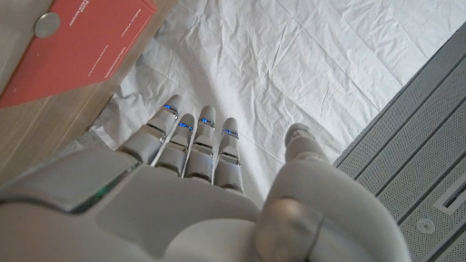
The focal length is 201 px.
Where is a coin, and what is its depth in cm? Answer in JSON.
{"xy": [46, 25], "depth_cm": 16.8}
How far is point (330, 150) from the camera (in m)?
0.849
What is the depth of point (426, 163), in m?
1.222
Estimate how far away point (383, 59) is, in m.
0.766
